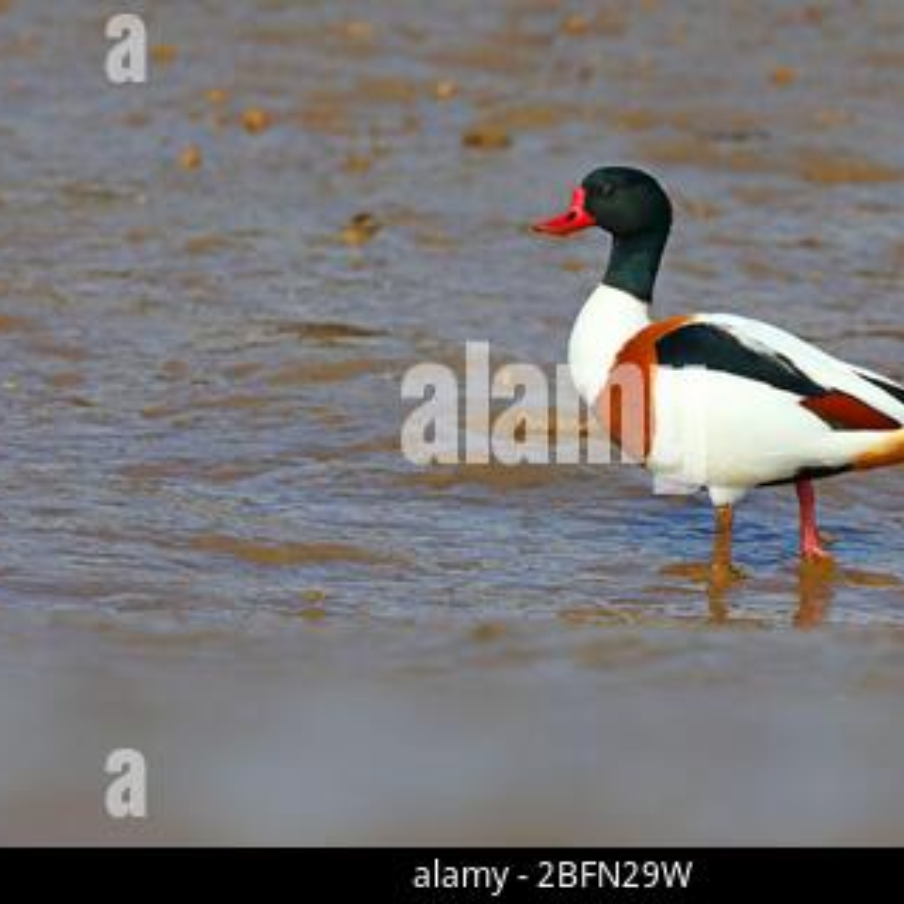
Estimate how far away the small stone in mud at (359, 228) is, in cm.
1250.0
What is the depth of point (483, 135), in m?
13.656
